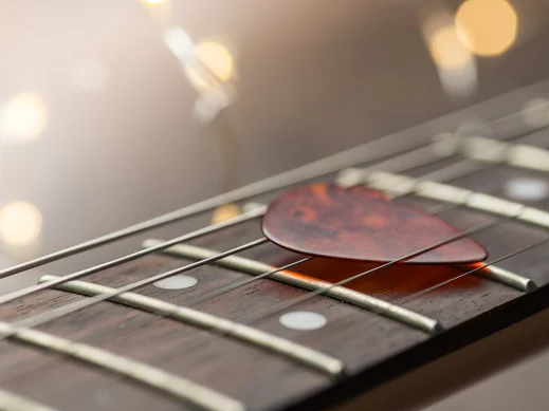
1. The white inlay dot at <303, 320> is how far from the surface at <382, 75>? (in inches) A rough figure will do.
5
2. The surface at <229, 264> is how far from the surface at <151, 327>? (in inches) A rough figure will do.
1
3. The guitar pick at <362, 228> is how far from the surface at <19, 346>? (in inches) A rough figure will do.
2
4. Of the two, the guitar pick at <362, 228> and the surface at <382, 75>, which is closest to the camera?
guitar pick at <362, 228>
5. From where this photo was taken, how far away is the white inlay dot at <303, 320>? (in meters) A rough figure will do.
0.17
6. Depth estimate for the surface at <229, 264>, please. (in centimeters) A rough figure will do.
19
